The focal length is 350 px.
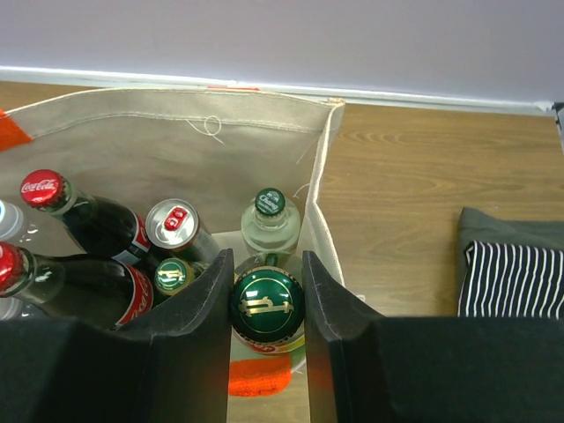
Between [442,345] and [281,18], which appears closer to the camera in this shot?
[442,345]

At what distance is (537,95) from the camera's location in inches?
22.02

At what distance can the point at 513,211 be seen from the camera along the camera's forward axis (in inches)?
19.63

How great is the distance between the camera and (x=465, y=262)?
0.435m

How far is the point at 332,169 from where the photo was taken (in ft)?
1.685

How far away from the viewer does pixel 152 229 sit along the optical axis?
1.104 feet

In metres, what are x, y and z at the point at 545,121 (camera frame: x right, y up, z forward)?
(0.424, 0.149, 0.554)

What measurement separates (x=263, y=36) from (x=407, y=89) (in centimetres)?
24.7

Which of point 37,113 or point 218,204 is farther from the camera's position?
point 218,204

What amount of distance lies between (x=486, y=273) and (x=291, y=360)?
1.051ft

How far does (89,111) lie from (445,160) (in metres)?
0.474

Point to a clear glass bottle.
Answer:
(270, 225)

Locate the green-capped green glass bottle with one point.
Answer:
(266, 304)

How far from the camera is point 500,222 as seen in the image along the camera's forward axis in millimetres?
471

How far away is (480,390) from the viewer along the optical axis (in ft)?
0.097

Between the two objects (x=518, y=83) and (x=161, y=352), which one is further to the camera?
(x=518, y=83)

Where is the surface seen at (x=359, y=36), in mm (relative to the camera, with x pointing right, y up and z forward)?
(104, 243, 473)

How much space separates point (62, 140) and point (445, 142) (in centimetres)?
50.5

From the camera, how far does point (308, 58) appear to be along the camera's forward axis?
0.515 metres
